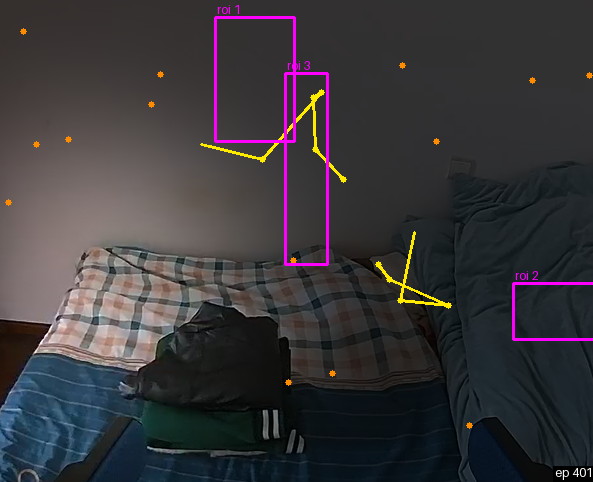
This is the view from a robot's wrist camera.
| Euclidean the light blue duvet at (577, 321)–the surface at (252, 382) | 1.05 metres. |
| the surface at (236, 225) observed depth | 1.68 metres. |
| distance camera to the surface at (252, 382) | 0.92 metres. |
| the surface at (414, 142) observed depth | 1.50 metres. |
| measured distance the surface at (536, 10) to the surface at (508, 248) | 0.97 metres. |
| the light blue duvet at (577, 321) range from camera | 1.07 metres. |
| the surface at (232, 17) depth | 1.22 metres. |
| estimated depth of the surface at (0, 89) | 1.25 metres. |
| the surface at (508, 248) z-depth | 1.40 metres. |
